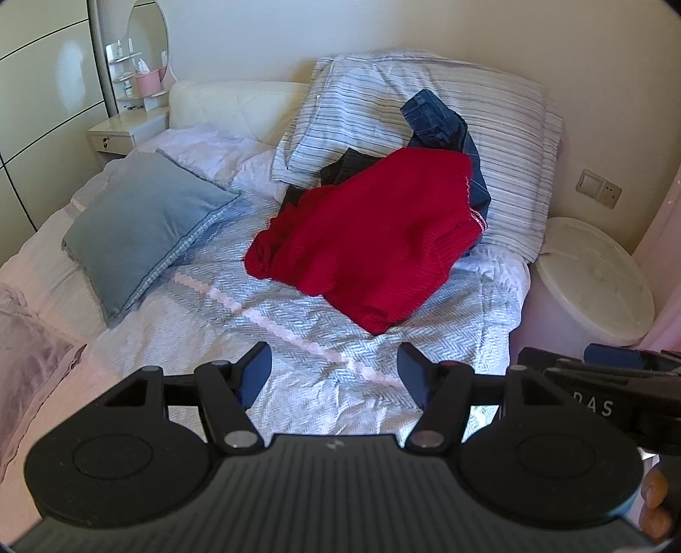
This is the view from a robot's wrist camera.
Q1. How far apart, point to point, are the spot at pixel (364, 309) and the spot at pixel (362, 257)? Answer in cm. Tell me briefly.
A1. I'd say 9.7 cm.

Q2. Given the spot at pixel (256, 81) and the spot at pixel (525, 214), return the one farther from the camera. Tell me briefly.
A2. Farther: the spot at pixel (256, 81)

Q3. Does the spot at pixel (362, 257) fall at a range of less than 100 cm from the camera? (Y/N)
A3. Y

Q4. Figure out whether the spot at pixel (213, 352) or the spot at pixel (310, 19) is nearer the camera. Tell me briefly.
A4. The spot at pixel (213, 352) is closest.

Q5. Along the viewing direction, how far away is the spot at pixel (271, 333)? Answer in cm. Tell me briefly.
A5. I'd estimate 57.6 cm.

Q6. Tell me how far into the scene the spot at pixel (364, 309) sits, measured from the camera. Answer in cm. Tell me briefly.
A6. The depth is 58.2 cm.

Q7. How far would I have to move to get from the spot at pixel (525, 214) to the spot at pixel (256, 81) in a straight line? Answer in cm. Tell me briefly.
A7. Somewhere around 105.1 cm.

